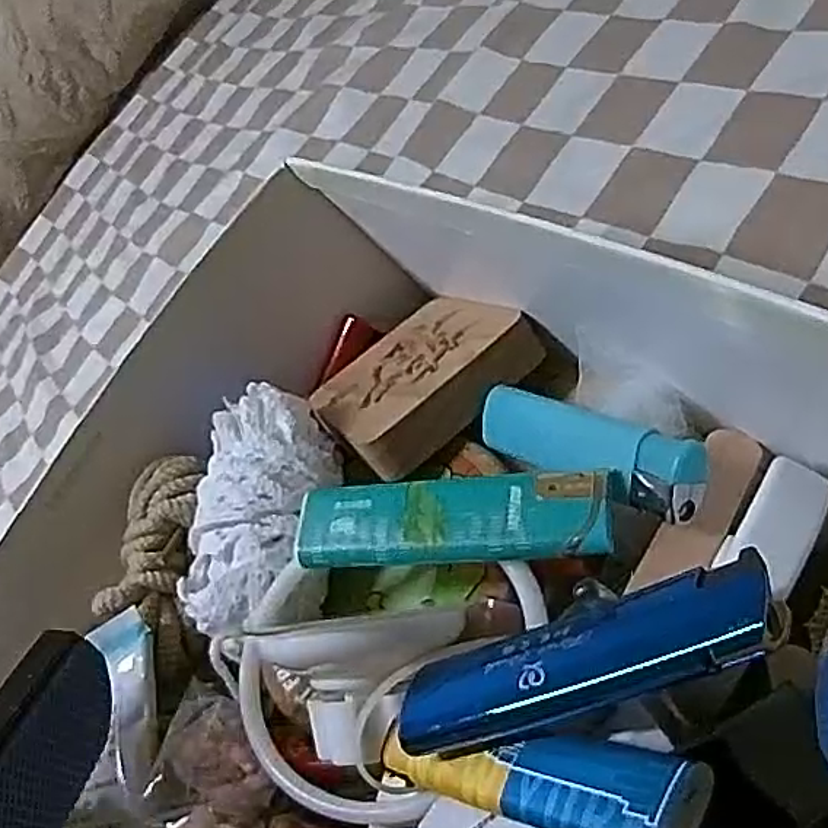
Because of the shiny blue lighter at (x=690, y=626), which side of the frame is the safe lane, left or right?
left
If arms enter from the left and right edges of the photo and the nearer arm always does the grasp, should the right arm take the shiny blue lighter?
yes
